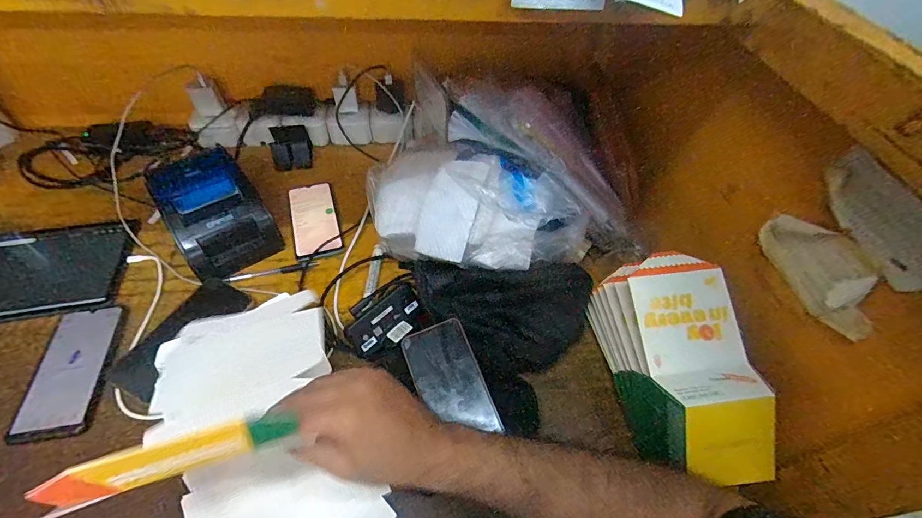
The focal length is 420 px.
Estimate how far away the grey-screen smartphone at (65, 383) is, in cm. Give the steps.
Edge pixels: (120, 306), (8, 443)
True span across the view ≈ 21.8 cm
Apparent span = √((120 − 8)² + (443 − 306)²) = 177 px
Depth = focal length × true span / apparent span = 420 × 21.8 / 177 = 51.7 cm
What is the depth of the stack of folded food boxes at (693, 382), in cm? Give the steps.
Edge pixels: (655, 253), (741, 485)
True span across the view ≈ 27.6 cm
Apparent span = √((741 − 655)² + (485 − 253)²) = 247 px
Depth = focal length × true span / apparent span = 420 × 27.6 / 247 = 46.9 cm
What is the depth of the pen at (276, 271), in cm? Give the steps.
Edge pixels: (224, 282), (317, 263)
True span across the view ≈ 14.1 cm
Apparent span = √((317 − 224)² + (282 − 263)²) = 95 px
Depth = focal length × true span / apparent span = 420 × 14.1 / 95 = 62.3 cm
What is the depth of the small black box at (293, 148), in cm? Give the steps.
Edge pixels: (290, 125), (290, 170)
True span across the view ≈ 8.3 cm
Apparent span = 170 − 125 = 45 px
Depth = focal length × true span / apparent span = 420 × 8.3 / 45 = 77.5 cm
